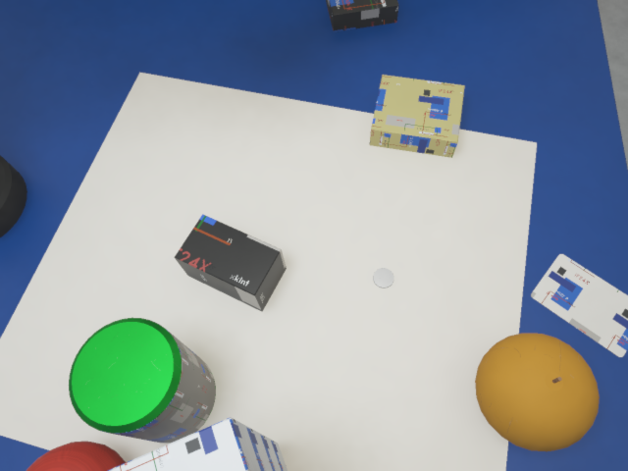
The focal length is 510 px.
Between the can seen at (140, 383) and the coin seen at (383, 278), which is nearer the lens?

the can

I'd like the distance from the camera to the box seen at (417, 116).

50.5 centimetres

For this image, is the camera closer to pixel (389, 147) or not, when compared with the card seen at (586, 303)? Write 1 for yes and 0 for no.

0

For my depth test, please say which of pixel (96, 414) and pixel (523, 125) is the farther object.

pixel (523, 125)

